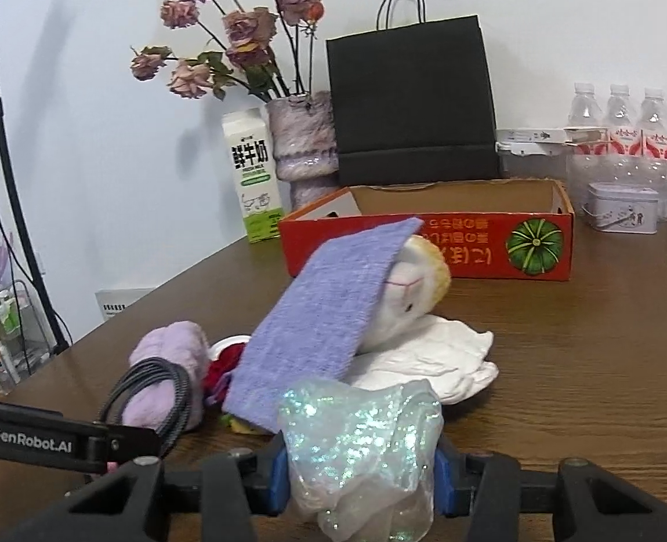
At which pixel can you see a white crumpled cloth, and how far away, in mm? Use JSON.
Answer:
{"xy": [430, 358], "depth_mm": 223}

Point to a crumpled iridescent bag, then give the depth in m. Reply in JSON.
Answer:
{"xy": [361, 451], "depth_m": 0.105}

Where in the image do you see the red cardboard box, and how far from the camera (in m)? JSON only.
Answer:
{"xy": [477, 248], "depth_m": 0.411}

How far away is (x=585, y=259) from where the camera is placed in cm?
43.4

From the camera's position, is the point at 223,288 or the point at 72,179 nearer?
the point at 223,288

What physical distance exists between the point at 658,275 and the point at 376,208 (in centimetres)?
42.4

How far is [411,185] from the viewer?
640 millimetres

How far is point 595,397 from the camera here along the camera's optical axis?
0.221 m

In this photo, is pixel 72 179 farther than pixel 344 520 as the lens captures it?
Yes

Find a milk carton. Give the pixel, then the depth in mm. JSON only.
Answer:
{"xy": [253, 175], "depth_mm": 712}

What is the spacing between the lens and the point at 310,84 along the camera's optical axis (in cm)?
78.0

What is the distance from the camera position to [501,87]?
2.097 ft

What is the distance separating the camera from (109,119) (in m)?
1.010

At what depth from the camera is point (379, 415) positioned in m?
0.113

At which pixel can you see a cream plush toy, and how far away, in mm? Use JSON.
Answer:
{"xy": [416, 286], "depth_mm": 230}

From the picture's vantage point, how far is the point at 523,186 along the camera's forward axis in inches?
22.42

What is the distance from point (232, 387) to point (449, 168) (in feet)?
1.606

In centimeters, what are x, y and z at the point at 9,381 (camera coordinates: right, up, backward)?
(-141.6, -41.1, -143.2)

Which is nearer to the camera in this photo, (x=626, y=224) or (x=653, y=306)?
(x=653, y=306)

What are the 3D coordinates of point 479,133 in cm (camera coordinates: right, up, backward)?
(20.5, 20.4, -57.7)

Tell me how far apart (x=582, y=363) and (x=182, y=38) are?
3.229ft

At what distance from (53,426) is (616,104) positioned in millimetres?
769

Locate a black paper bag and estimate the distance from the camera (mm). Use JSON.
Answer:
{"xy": [413, 106], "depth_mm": 608}
